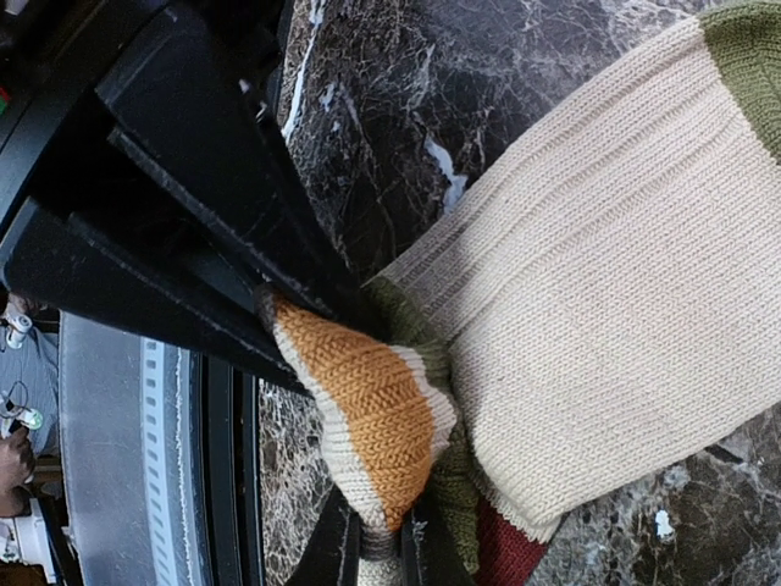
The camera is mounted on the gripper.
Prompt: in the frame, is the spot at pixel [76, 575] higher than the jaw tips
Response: No.

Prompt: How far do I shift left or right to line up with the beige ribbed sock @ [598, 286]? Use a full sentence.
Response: The lateral move that lines the hand up with the beige ribbed sock @ [598, 286] is 44mm to the right.

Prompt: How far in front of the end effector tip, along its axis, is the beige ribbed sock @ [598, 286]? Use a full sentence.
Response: The beige ribbed sock @ [598, 286] lies ahead of the gripper tips, along the gripper axis, by 9mm.

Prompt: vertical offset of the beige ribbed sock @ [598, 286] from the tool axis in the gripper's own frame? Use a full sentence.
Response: In the tool frame, the beige ribbed sock @ [598, 286]'s up/down displacement from the approach line is 55mm up.

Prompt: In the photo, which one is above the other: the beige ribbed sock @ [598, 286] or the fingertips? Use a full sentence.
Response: In the photo, the beige ribbed sock @ [598, 286] is above the fingertips.

